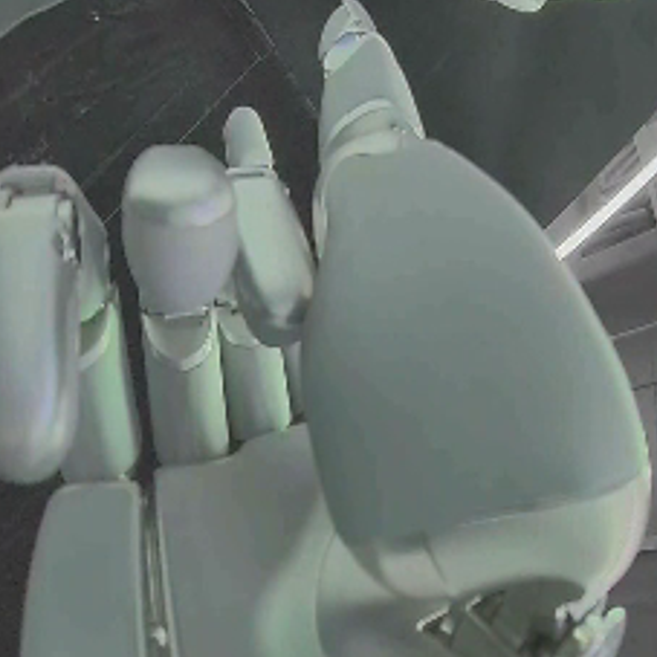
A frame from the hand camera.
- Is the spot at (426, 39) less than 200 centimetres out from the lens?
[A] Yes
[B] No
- A
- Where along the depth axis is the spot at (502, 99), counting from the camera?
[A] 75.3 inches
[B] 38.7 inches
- B
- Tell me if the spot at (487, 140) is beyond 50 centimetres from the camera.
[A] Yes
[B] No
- A
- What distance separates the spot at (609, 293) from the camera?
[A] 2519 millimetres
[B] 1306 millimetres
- A
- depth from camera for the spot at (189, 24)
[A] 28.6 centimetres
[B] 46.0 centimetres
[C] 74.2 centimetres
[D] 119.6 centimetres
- C
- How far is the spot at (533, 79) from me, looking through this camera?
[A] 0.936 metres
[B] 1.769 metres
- A
